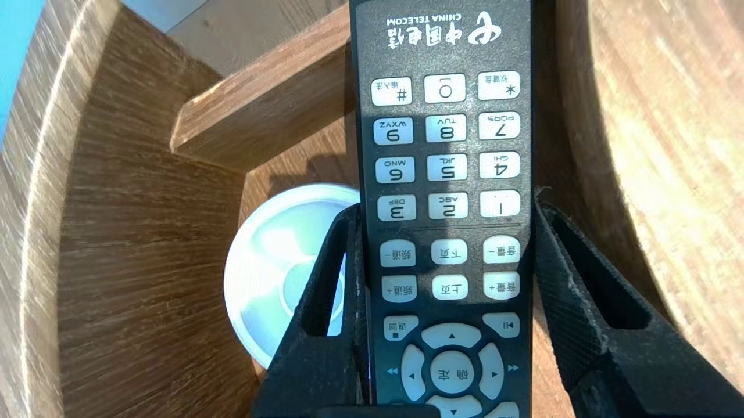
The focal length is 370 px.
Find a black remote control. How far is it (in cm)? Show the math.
Location: (444, 116)
Opposite edges: (362, 209), (532, 208)
Size in the image = √((532 - 362)² + (209 - 208)²) = 170 px
Real size ≈ 4.4 cm
Distance from the camera = focal length · real size / size in the image = 370 · 4.4 / 170 = 9.6 cm
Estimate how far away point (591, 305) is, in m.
0.074
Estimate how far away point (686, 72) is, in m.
0.082
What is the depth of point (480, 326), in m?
0.099
